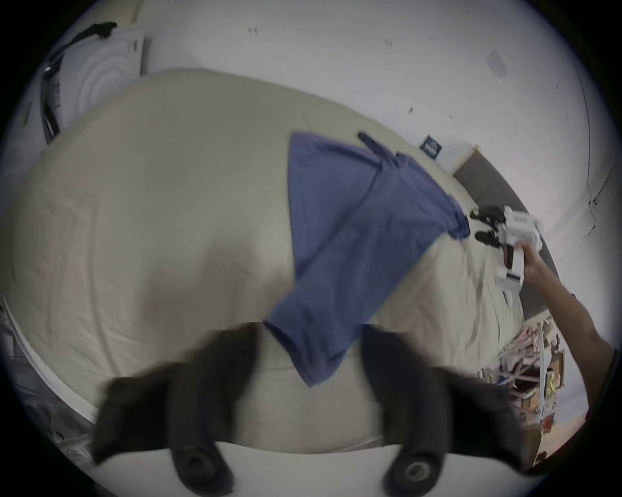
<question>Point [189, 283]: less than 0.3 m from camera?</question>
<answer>Yes</answer>
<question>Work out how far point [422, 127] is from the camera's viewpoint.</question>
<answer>I'd estimate 0.866 m.</answer>
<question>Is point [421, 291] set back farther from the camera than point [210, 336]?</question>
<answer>Yes</answer>
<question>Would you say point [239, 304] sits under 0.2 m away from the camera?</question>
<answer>Yes</answer>
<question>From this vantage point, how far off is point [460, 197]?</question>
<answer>About 0.689 m.</answer>
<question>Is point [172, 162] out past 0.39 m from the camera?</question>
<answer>No</answer>
